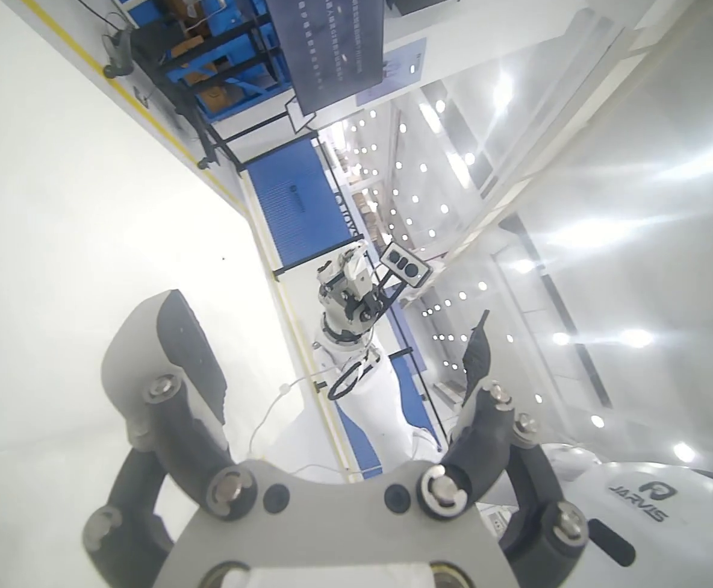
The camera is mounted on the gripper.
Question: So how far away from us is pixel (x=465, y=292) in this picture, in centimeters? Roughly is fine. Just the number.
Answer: 725

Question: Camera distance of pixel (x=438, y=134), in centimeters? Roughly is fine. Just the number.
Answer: 571

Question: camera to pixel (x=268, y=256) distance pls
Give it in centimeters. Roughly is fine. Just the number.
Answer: 358

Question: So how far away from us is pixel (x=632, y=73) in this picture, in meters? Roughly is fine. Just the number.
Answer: 4.04

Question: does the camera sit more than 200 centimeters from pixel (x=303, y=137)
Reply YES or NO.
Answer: YES

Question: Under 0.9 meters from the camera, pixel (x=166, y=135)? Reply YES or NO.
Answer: NO

